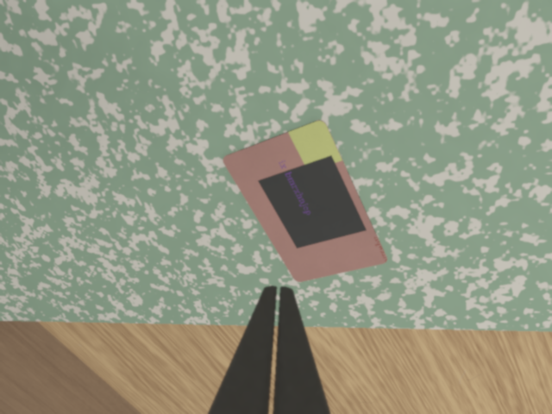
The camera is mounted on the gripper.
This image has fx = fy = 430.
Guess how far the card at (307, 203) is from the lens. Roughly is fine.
About 8 inches.

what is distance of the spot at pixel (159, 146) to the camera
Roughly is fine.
About 8 inches.

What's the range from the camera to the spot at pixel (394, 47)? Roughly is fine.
About 6 inches.

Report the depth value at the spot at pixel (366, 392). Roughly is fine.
About 12 inches.

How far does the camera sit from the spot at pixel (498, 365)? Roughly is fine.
About 10 inches.

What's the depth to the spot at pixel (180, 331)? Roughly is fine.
About 12 inches.

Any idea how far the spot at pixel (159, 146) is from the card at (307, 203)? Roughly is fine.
About 3 inches.

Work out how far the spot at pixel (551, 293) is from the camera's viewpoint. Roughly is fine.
About 8 inches.

